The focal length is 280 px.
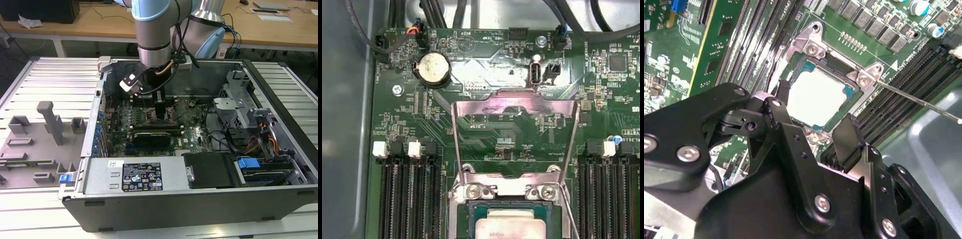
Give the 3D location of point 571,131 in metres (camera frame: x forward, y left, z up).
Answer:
(0.181, -0.059, -0.008)

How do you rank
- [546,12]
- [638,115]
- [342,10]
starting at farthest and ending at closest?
1. [546,12]
2. [638,115]
3. [342,10]

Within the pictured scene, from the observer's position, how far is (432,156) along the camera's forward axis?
0.557 ft

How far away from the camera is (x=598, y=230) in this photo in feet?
0.547

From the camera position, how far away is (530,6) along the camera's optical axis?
0.213 m

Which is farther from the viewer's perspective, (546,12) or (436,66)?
(546,12)

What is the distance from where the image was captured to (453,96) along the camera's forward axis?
18.8cm

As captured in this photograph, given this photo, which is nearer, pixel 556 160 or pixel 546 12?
pixel 556 160

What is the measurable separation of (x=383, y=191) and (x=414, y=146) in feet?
0.126

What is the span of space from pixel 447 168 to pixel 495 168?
0.031m

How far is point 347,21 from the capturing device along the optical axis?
165 millimetres

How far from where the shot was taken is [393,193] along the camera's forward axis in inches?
6.95

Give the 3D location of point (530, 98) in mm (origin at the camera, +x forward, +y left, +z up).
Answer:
(185, -33, 14)

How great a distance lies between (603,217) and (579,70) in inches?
3.83

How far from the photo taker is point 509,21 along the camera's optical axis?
0.693 feet

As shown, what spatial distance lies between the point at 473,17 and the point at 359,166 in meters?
0.130

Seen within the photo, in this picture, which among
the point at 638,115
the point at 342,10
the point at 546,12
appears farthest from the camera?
the point at 546,12

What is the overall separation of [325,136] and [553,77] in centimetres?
13.6

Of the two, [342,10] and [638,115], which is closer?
[342,10]

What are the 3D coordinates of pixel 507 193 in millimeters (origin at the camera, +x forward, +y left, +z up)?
(170, -16, -46)

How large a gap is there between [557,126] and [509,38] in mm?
67

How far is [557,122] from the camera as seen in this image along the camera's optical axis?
0.182 m

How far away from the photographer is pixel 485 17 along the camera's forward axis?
214mm
